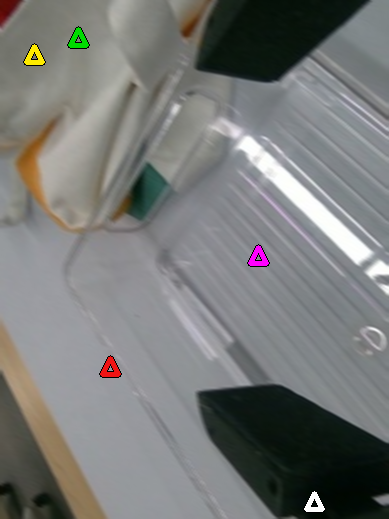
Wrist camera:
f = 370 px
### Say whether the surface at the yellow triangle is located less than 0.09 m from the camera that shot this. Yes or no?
No

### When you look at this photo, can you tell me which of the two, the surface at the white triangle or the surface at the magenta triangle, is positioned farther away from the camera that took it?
surface at the magenta triangle

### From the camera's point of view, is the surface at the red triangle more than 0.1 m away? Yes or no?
Yes

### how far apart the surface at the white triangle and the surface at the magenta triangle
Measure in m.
0.16

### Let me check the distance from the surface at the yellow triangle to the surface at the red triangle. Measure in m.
0.23

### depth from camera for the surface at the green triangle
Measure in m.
0.20

